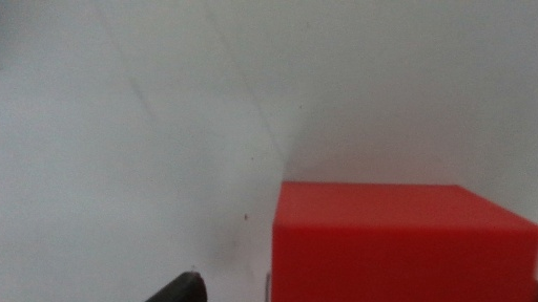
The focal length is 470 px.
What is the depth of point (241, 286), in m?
0.128
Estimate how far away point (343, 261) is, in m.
0.091
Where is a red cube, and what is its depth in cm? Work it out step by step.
Pixel: (405, 284)
Endpoints: (272, 279), (536, 285)
Size in the image = √((536 - 272)² + (285 - 279)²) = 264 px
Physical size ≈ 5.6 cm
Depth = focal length · physical size / size in the image = 470 · 5.6 / 264 = 10.0 cm
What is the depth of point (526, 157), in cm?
12.9
